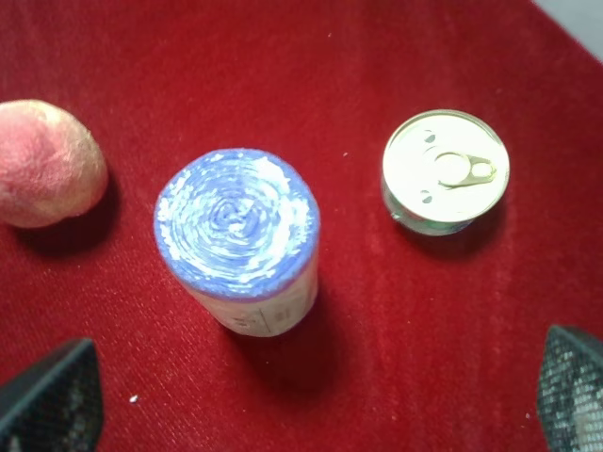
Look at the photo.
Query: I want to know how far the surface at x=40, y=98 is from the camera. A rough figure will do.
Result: 37 cm
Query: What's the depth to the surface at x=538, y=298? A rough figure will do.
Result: 32 cm
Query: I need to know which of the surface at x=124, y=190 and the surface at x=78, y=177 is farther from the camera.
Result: the surface at x=124, y=190
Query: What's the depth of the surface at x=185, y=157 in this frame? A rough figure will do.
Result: 35 cm
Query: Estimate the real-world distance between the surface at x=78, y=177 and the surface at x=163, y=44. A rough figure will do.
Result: 12 cm
